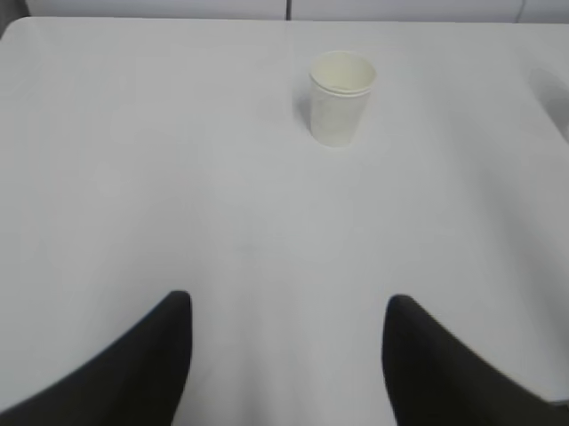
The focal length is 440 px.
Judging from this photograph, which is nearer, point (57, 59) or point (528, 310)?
point (528, 310)

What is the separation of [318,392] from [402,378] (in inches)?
9.45

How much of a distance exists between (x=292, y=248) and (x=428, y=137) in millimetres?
232

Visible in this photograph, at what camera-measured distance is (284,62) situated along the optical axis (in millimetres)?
602

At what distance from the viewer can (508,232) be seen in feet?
1.417

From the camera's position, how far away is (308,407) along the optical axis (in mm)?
317

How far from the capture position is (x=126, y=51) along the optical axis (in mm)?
592

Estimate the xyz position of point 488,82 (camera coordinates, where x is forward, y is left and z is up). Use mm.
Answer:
(599, -277, 157)

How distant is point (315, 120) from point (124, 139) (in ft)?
0.693

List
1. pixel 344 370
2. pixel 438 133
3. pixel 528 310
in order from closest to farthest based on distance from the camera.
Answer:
pixel 344 370
pixel 528 310
pixel 438 133

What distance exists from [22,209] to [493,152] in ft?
1.639

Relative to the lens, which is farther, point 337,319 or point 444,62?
point 444,62

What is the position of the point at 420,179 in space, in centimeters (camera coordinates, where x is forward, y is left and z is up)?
(47.2, -14.7, 2.0)

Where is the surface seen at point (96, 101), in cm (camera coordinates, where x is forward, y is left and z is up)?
(52.1, 22.2, 11.5)

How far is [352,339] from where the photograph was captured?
1.153ft

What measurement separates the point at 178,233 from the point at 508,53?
55.0 cm

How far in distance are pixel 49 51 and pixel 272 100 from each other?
30.5 cm

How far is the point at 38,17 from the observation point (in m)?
0.658

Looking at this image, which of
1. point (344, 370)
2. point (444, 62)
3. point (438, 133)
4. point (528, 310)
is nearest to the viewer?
point (344, 370)

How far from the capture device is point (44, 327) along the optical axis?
1.124ft

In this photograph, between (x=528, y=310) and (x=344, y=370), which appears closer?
(x=344, y=370)

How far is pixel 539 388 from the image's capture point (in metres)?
0.336

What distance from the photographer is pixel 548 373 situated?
1.129 feet
